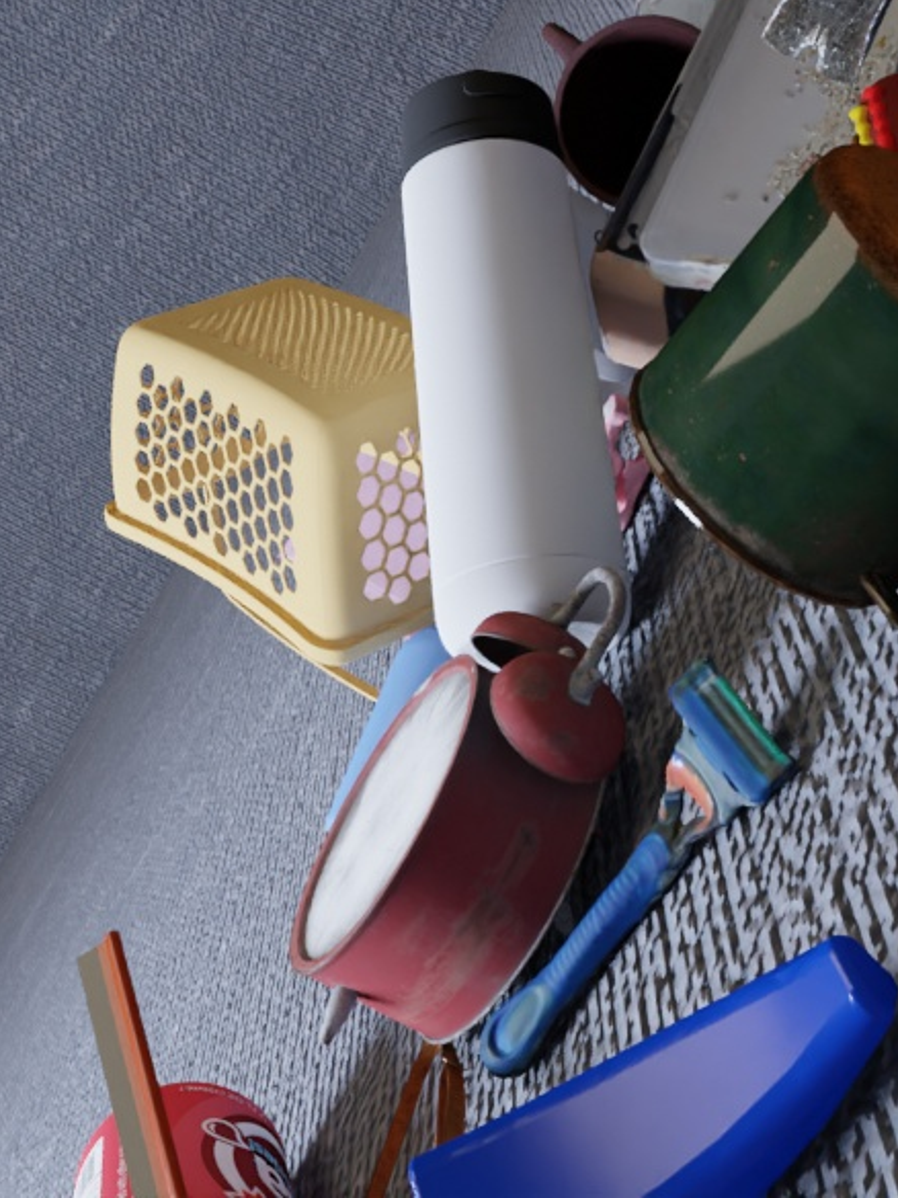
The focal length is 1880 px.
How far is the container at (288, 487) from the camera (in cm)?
84.2
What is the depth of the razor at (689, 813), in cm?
51.6
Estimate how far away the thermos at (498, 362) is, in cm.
70.8
